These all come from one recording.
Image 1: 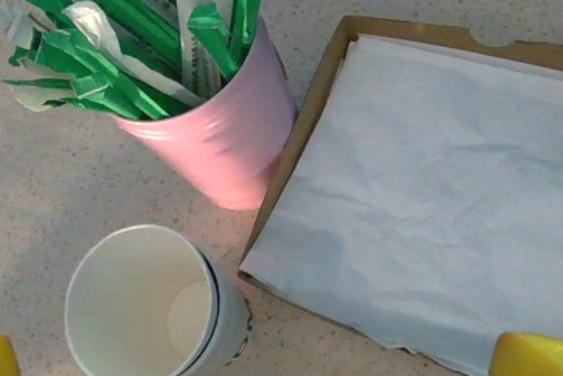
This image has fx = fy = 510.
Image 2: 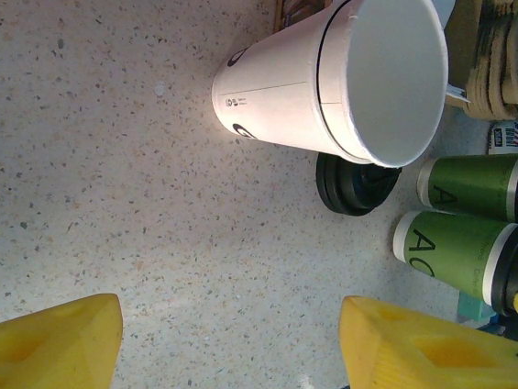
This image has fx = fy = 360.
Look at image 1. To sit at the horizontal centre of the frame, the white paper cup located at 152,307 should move right.
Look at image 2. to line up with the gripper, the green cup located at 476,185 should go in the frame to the left.
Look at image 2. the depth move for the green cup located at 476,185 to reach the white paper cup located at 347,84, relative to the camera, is closer
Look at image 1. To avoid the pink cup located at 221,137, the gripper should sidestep right.
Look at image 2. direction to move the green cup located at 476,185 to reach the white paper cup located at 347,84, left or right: left
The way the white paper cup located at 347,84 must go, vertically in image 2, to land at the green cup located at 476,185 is down.
